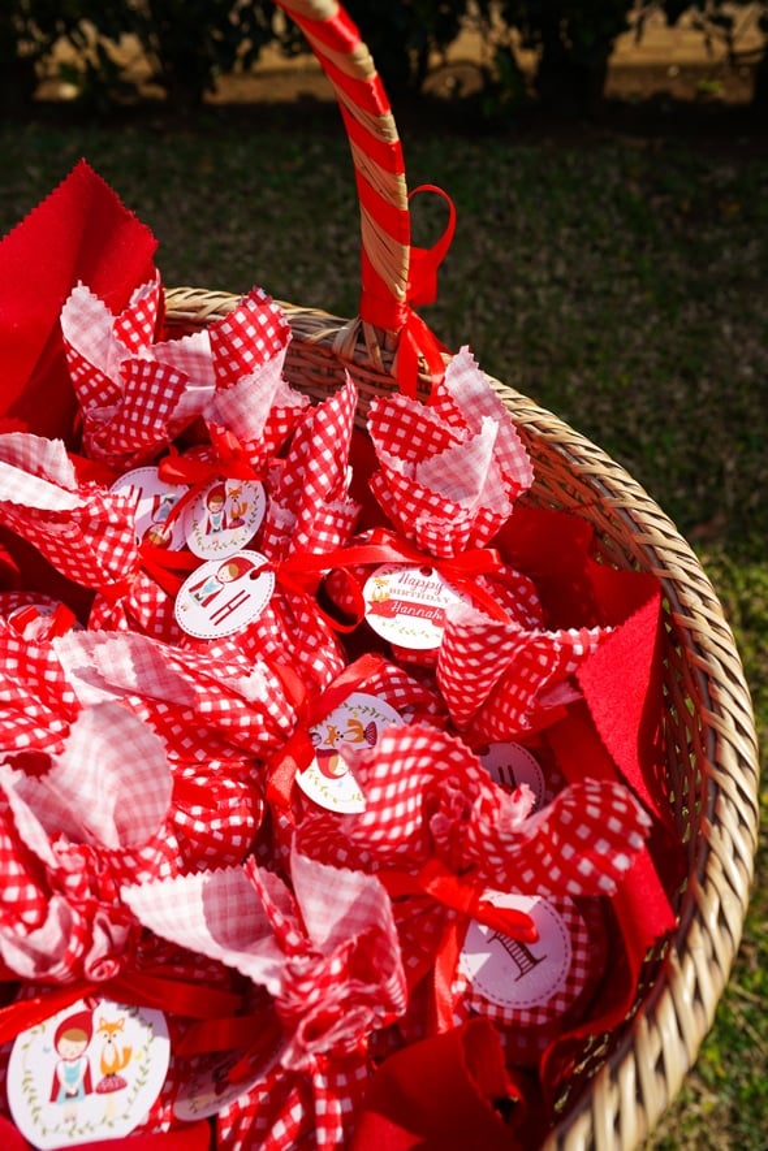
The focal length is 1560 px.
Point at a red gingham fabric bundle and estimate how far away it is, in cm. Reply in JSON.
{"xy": [447, 461], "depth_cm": 57.0}
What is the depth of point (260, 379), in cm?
58.0
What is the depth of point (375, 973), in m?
0.470
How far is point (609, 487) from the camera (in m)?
0.596
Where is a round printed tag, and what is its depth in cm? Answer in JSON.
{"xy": [87, 1073], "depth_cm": 48.0}
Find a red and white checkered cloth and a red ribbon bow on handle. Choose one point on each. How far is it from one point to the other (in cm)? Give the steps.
Red and white checkered cloth: at (477, 821), depth ≈ 47.9 cm
Red ribbon bow on handle: at (415, 295), depth ≈ 60.3 cm
Offset in the image plane ≈ 18.5 cm
Depth offset = 60.3 - 47.9 = 12.4 cm
Distance = sqrt(offset in the image plane^2 + depth offset^2) = sqrt(18.5^2 + 12.4^2) = 22.3 cm
